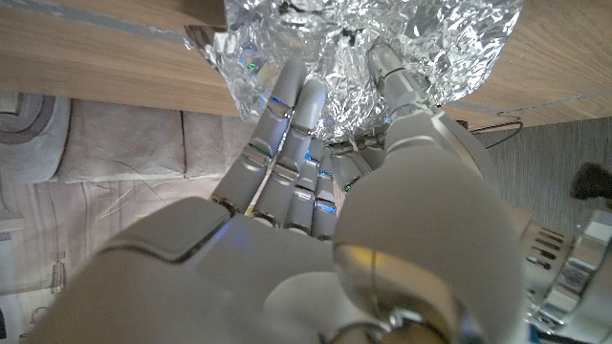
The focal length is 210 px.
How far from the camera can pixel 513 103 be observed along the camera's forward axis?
1.069ft

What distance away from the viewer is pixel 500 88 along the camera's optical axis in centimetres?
26.5

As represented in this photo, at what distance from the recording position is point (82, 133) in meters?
0.359

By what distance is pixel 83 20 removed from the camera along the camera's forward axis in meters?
0.156

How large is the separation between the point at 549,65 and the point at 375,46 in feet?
0.717

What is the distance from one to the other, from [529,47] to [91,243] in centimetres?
63.0

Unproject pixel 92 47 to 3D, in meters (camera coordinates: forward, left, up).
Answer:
(0.191, 0.195, 0.110)

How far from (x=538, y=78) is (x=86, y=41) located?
0.453 m

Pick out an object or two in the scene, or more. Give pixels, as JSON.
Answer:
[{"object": "foil", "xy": [363, 38]}]

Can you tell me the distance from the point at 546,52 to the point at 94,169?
614 millimetres

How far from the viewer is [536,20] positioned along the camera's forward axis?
0.480 feet

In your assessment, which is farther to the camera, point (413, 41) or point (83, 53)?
point (83, 53)

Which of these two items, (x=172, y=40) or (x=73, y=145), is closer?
(x=172, y=40)

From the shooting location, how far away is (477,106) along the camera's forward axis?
1.130 feet

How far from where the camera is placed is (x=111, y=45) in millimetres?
187

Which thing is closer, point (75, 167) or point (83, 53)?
point (83, 53)

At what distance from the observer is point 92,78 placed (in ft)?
0.865

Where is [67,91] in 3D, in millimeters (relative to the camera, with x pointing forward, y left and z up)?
(308, 351, 118)
